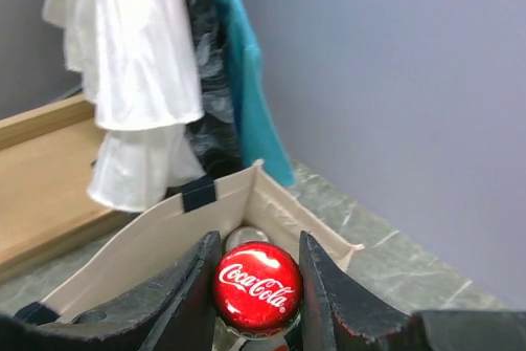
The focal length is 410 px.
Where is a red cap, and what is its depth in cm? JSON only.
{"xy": [257, 287], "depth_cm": 11.8}
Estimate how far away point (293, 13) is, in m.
0.600
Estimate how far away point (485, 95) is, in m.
0.511
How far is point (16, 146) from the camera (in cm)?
68.4
